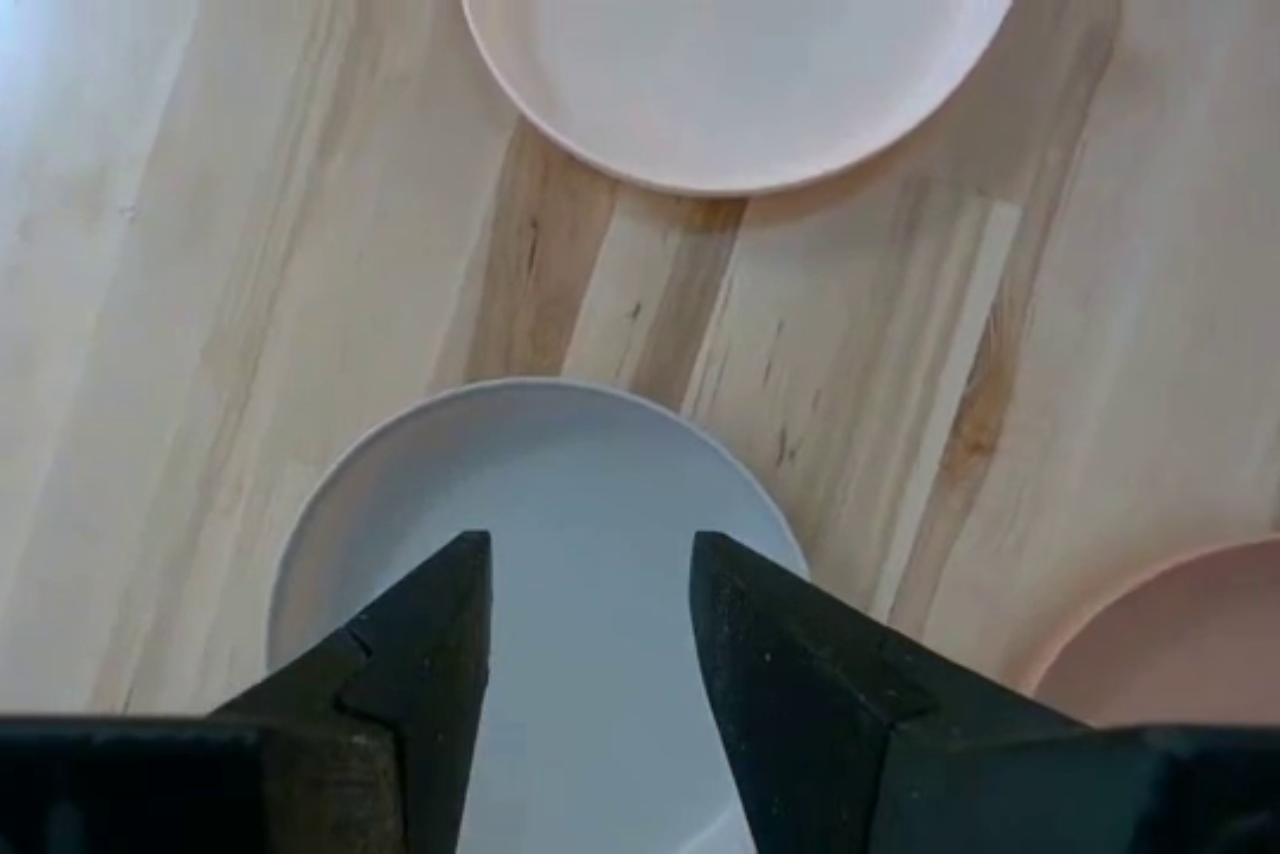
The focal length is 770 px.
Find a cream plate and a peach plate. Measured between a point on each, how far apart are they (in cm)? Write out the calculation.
Cream plate: at (551, 496), depth ≈ 27.2 cm
Peach plate: at (740, 86), depth ≈ 26.9 cm
Offset across the image ≈ 15.9 cm
Depth offset = 27.2 - 26.9 = 0.3 cm
Total distance = √(offset across the image² + depth offset²) = √(15.9² + 0.3²) = 15.9 cm
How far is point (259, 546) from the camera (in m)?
0.287
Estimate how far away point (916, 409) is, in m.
0.261
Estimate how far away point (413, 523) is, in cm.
27.7
